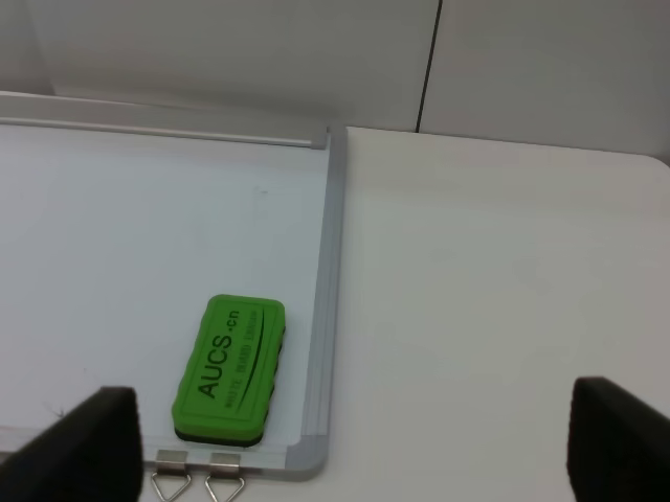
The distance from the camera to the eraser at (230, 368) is forty-two centimetres.
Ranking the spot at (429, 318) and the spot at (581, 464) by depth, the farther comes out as the spot at (429, 318).
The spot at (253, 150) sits sixty-four centimetres from the camera.
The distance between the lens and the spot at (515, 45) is sixty-three centimetres.
